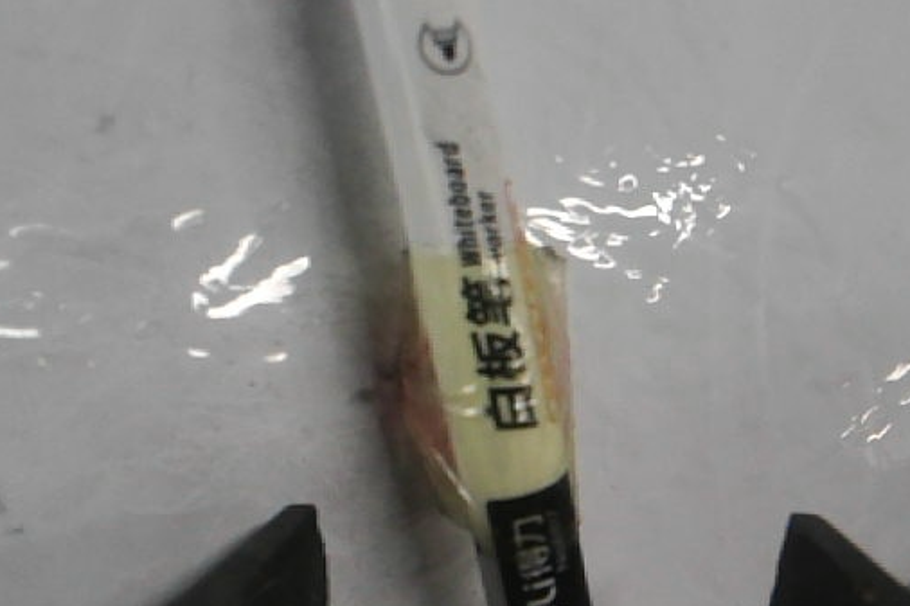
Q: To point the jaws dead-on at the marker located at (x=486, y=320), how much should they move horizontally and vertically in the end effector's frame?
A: 8 mm left; 33 mm up.
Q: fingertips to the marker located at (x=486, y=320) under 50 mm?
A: Yes.
